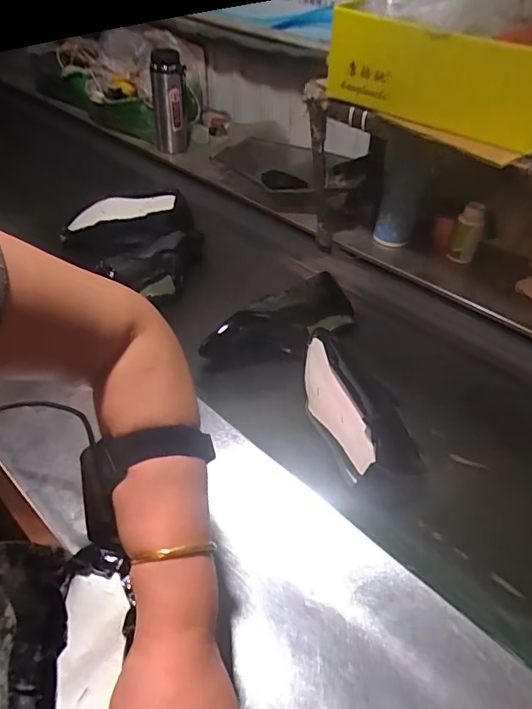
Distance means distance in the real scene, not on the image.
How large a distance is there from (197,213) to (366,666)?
0.964 meters

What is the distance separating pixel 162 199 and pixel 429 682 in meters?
0.793

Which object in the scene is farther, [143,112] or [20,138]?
[20,138]

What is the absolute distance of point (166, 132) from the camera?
1224 mm

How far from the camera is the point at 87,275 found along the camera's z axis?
354mm

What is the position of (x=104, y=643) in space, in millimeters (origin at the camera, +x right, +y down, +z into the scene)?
(-103, 185, 318)

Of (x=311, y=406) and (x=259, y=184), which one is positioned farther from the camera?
(x=259, y=184)

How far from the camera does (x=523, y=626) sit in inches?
19.16

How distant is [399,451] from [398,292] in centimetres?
39.6

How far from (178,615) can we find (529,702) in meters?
0.322

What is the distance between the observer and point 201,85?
1.245m

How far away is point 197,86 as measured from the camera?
123.7cm

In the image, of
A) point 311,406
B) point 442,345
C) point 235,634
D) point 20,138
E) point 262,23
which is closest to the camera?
point 235,634

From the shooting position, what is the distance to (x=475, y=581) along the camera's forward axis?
0.520m

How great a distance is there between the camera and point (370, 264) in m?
0.971

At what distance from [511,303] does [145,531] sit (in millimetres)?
789

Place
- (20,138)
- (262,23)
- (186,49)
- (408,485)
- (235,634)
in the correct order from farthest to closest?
(20,138) > (186,49) > (262,23) > (408,485) > (235,634)

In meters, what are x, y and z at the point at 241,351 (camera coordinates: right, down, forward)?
(-0.037, -0.005, 0.764)

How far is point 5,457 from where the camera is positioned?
1.831 feet

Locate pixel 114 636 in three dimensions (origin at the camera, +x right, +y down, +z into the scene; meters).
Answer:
(-0.098, 0.181, 0.321)

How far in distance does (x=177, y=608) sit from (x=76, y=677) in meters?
0.079

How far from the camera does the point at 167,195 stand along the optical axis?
88.7 cm

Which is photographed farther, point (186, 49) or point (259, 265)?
point (186, 49)
